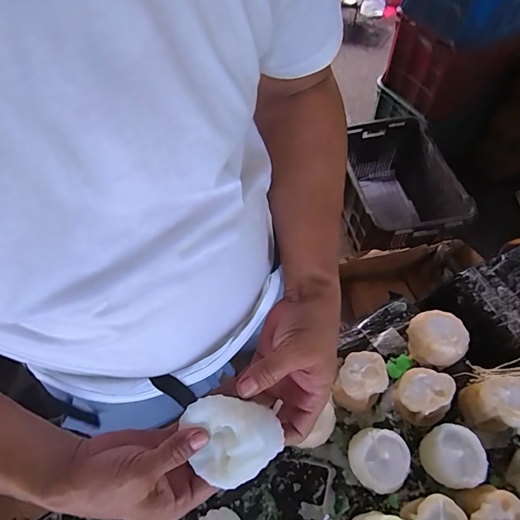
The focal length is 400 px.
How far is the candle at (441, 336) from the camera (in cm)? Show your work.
Edges: (407, 340), (469, 340)
Physical span ≈ 9.6 cm
Span in the image = 469 - 407 = 62 px
Depth = focal length · physical span / span in the image = 400 · 9.6 / 62 = 61.9 cm
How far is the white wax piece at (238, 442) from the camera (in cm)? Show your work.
Edges: (180, 426), (282, 426)
Physical span ≈ 8.9 cm
Span in the image = 282 - 180 = 102 px
Depth = focal length · physical span / span in the image = 400 · 8.9 / 102 = 34.9 cm
